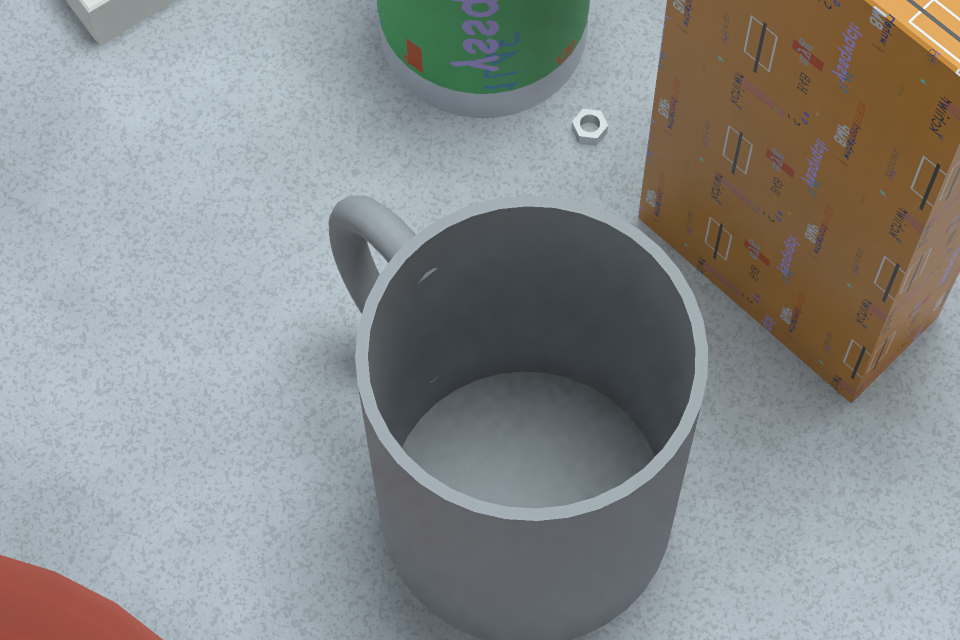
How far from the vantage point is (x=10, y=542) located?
1.947 ft

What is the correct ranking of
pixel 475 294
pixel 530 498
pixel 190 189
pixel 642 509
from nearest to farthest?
pixel 642 509
pixel 475 294
pixel 530 498
pixel 190 189

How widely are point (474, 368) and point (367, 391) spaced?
109 millimetres

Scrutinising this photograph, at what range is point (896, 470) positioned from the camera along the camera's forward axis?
60.0 centimetres

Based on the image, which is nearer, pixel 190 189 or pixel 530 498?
pixel 530 498

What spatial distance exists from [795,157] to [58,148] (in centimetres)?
24.0

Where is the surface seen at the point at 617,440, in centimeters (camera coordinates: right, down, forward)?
(3.9, 3.4, 60.0)

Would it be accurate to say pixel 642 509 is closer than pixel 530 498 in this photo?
Yes

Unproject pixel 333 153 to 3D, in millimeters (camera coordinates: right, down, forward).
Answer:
(-45, -51, 643)

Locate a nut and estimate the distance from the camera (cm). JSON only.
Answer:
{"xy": [589, 118], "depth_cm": 64.4}

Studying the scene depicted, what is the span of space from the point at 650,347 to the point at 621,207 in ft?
0.31

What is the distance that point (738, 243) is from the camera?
59.0cm

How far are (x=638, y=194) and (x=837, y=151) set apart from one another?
0.13m

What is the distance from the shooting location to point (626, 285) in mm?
532

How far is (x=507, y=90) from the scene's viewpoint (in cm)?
63.3

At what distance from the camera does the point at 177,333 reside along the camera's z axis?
61.9 centimetres

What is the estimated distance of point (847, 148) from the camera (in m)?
0.50

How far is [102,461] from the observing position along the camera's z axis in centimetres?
60.3
